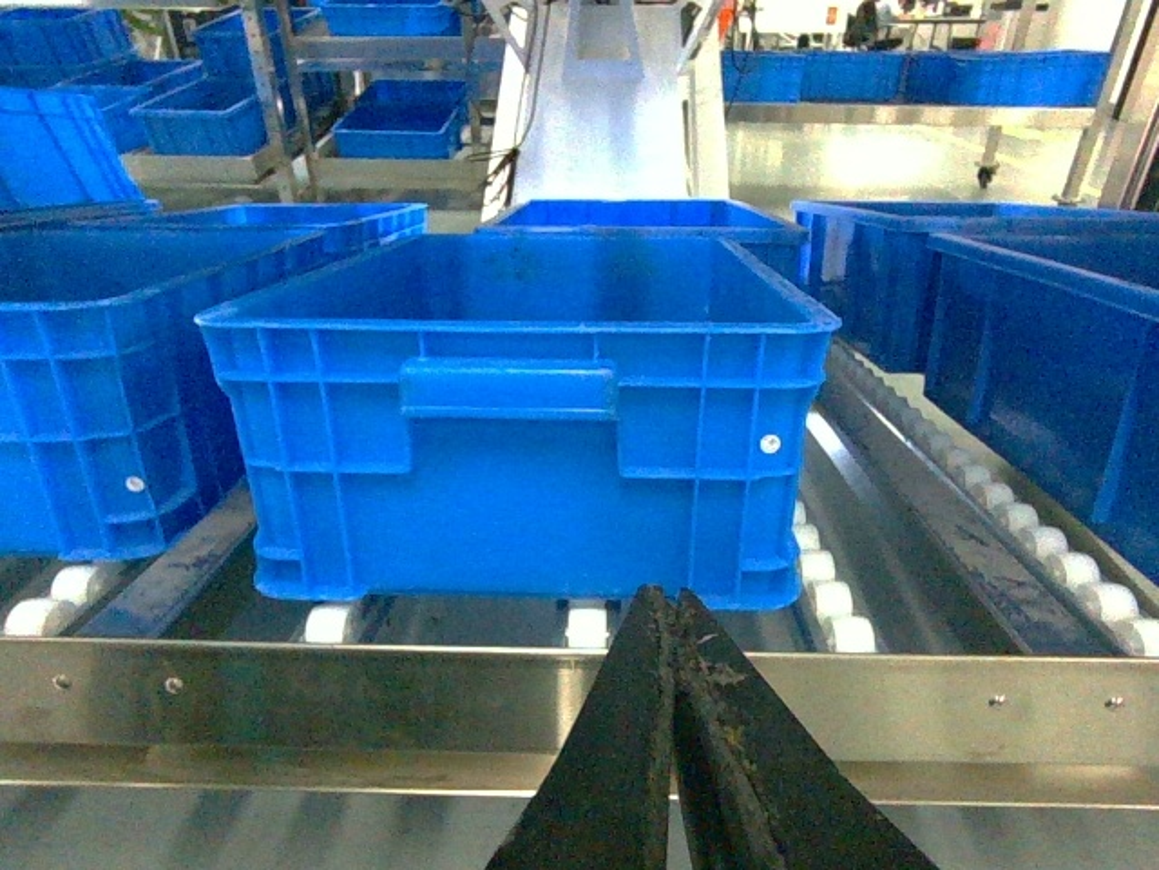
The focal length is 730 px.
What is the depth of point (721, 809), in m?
0.073
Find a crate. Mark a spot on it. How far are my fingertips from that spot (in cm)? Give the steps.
Where the fingertips would meet: pixel (656, 616), depth ≈ 10.1 cm
Crate: pixel (493, 415), depth ≈ 34.7 cm
Forward = object depth − fingertip depth = 34.7 − 10.1 = 24.6 cm
Right of the fingertips ≈ -5.6 cm
Down from the fingertips ≈ -4.0 cm
Distance = √(forward² + right² + down²) = √(24.6² + (-5.6)² + (-4.0)²) = 25.5 cm
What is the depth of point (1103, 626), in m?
0.396
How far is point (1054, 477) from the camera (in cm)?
56.0
